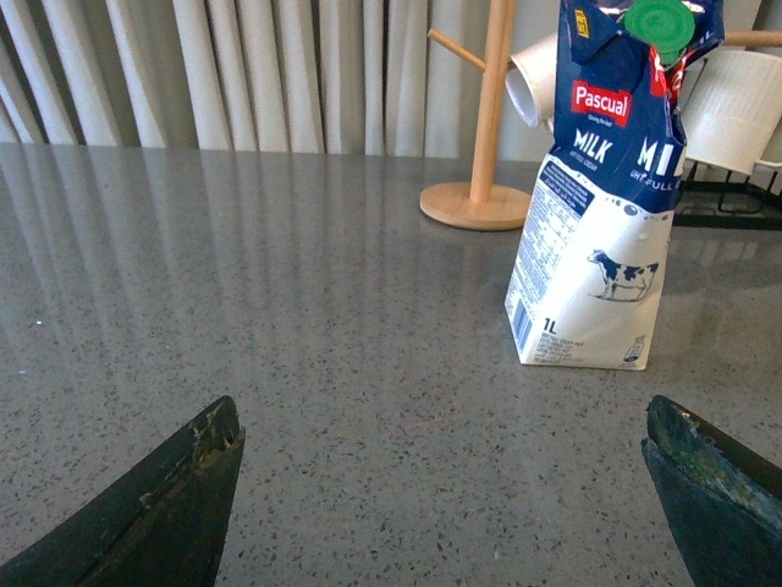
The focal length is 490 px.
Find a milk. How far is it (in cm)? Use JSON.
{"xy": [599, 208], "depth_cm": 23.3}
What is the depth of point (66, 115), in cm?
70.9
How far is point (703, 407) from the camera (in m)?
0.266
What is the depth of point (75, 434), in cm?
23.1
